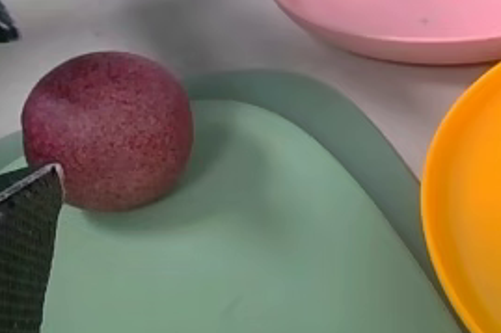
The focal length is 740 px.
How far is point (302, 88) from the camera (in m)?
0.32
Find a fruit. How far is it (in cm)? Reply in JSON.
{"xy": [108, 114], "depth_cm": 25.3}
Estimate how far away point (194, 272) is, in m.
0.25
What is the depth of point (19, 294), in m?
0.08
